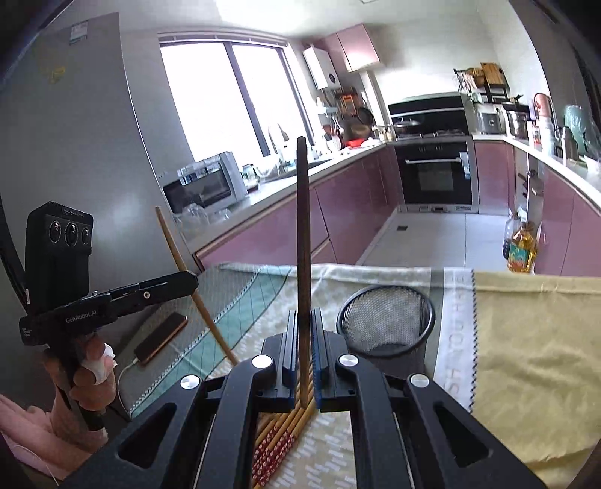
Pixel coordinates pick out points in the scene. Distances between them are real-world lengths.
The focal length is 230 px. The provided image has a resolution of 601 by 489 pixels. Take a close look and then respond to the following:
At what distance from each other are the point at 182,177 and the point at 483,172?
2347 millimetres

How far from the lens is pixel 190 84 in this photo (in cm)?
113.1

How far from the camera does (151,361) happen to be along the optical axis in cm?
35.5

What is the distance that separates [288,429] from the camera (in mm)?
200

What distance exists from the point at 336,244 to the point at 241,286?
961 millimetres

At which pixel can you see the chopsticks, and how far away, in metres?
(280, 439), 0.190 metres

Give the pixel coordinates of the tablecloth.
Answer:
(526, 339)

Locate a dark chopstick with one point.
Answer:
(303, 240)

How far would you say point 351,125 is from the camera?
2.35 m

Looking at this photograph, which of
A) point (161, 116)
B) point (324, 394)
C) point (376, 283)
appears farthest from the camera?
point (161, 116)

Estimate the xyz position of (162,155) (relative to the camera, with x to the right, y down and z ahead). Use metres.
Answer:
(-0.783, -0.590, 1.024)

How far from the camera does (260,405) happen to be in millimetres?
66

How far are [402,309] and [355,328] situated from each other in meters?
0.05

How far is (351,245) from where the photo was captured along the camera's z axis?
153.8 centimetres

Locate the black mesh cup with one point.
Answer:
[387, 319]

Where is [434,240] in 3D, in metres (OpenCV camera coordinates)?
(1.096, -0.162, 1.679)

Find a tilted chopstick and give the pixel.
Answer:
(172, 245)

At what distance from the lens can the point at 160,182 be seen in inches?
29.66

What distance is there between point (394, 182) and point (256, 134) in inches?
56.64

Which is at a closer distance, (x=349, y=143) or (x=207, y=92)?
(x=207, y=92)

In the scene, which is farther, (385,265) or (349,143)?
(349,143)

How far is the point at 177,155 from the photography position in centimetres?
109.8
